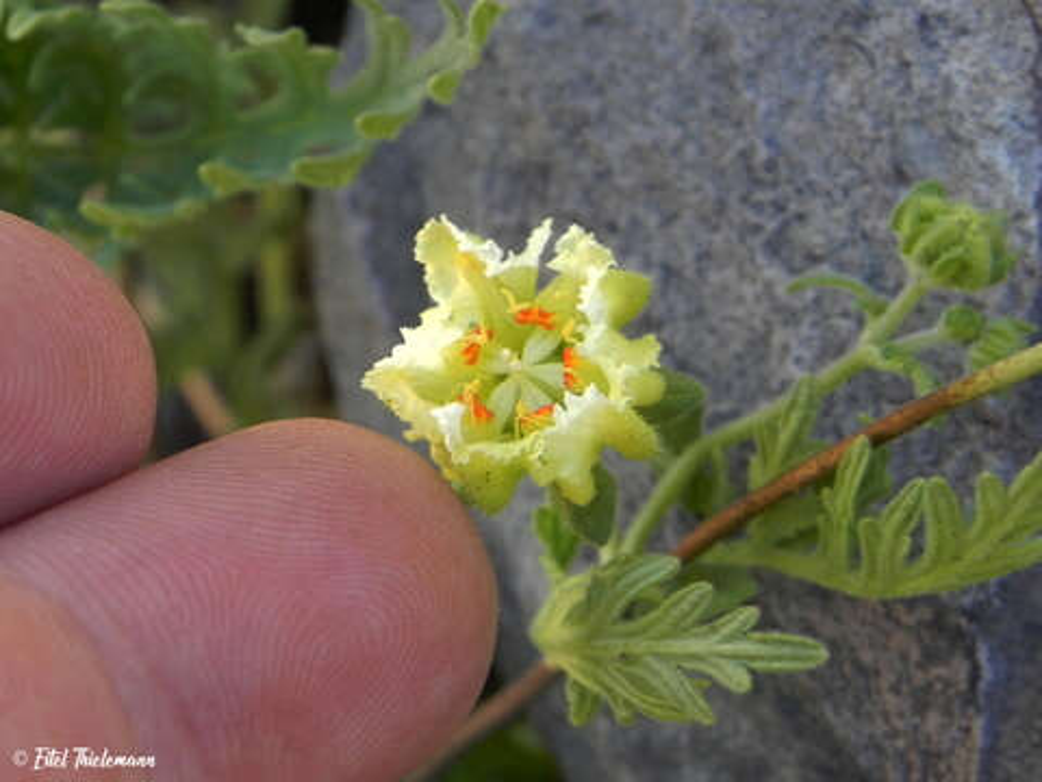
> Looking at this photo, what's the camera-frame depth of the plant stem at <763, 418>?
4.0in
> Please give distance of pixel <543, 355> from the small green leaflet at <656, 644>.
0.6in
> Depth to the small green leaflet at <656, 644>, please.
3.9in
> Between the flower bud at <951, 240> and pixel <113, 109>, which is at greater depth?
pixel <113, 109>
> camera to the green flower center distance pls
3.8in
